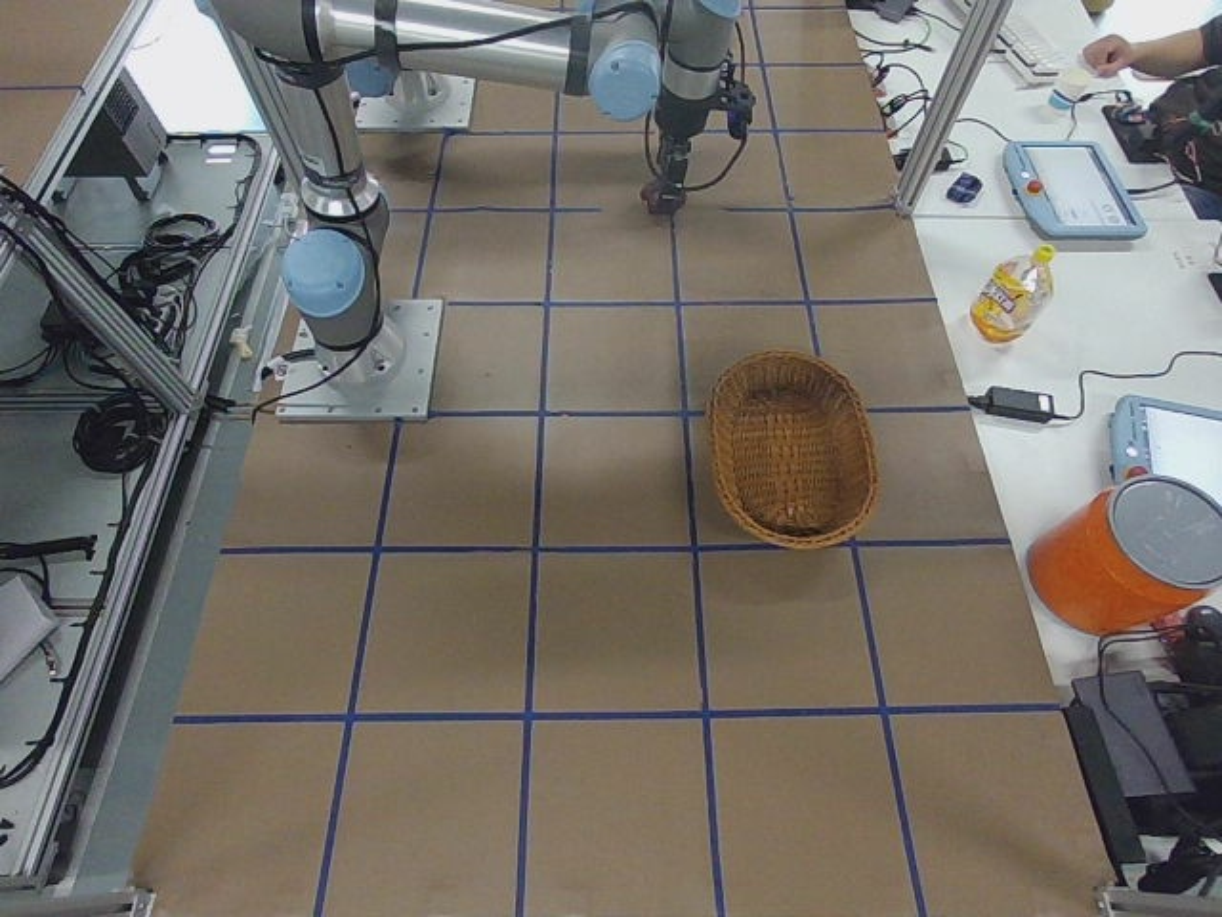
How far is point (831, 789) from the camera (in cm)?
89.8
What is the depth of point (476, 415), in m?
1.184
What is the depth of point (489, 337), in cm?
126.3
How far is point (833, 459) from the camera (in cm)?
111.3
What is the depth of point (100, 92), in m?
1.620
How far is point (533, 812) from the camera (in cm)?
88.9
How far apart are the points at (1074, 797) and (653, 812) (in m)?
0.531
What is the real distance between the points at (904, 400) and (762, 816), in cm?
69.3
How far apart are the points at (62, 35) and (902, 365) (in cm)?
203.6
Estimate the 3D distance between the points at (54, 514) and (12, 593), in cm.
24.9
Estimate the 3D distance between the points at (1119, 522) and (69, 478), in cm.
230.4
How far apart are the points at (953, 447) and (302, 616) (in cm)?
103.7
